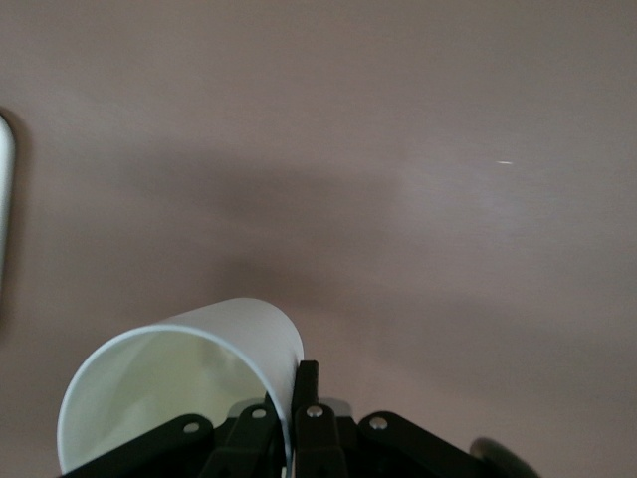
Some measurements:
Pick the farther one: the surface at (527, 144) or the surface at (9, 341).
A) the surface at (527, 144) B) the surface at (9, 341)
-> B
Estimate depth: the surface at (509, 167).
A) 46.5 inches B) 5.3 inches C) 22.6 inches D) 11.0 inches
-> D
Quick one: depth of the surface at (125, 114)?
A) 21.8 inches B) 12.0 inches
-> B
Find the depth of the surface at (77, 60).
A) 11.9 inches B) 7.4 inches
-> A
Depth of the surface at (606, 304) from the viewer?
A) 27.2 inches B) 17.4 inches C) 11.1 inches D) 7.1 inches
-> C
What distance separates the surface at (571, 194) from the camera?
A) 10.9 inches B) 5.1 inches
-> A
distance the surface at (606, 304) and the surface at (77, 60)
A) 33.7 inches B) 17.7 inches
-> B
